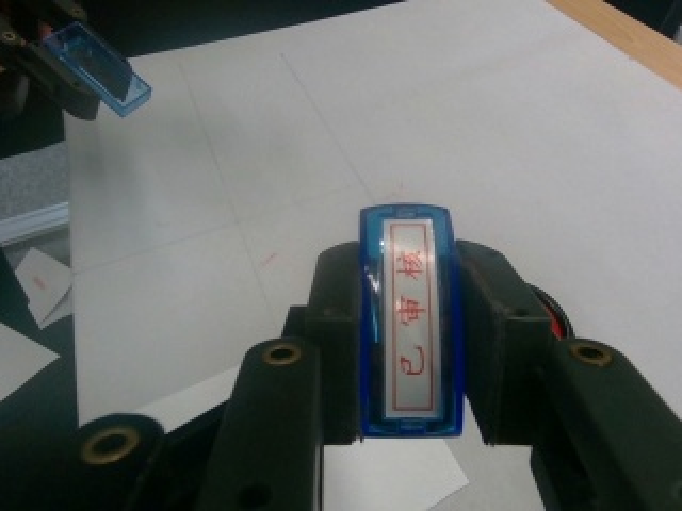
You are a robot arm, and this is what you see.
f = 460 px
Q: Verify: the spot at (395, 307) has smaller depth from the camera than the spot at (18, 139). Format: JSON
A: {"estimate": true}
Q: In terms of distance from the camera, does the spot at (120, 279) exceed the spot at (207, 158)? Format: JSON
A: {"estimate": false}
Q: camera to the spot at (576, 252) distance pls
Measure in centimeters. Format: JSON
A: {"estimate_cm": 28.7}
Q: Which one's nearer, the spot at (397, 397) or the spot at (674, 109)? Format: JSON
A: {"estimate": "spot at (397, 397)"}
